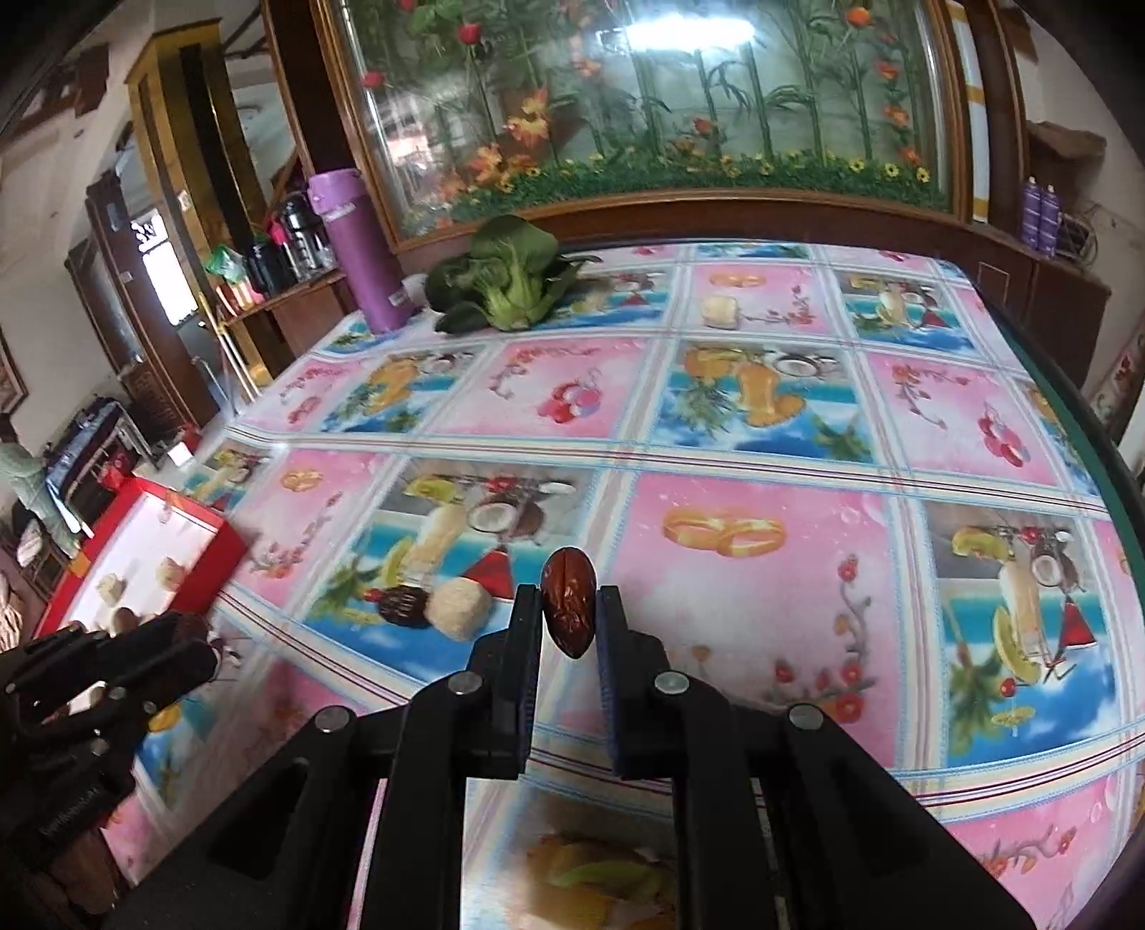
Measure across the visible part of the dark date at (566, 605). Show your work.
True span ≈ 3.1 cm
Endpoints: (565, 653), (569, 547)
Span in pixels = √((569 − 565)² + (653 − 547)²) = 106 px
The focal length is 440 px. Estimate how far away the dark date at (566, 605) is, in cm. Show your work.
Depth = focal length × true span ÷ span in pixels = 440 × 3.1 ÷ 106 = 12.9 cm
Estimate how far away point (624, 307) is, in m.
0.37
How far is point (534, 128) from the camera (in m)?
0.91
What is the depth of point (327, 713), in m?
0.07
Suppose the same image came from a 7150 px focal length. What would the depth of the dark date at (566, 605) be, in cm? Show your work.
Depth = focal length × true span ÷ span in pixels = 7150 × 3.1 ÷ 106 = 209.1 cm
